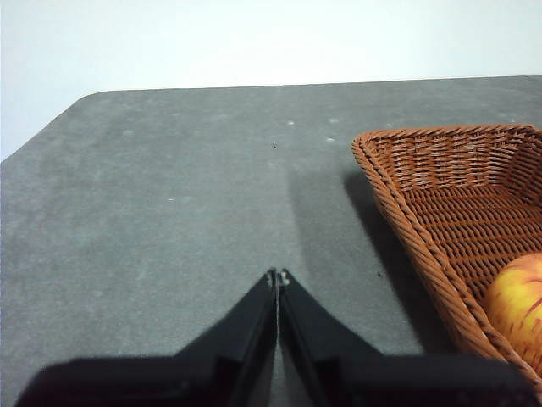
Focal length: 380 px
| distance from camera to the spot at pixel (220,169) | 45.4 centimetres. |
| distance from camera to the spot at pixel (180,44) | 68.2 centimetres. |
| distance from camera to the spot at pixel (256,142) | 51.8 centimetres. |
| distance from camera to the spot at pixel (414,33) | 69.9 centimetres. |
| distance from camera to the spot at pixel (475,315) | 19.0 centimetres. |
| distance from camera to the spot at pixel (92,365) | 5.5 centimetres. |
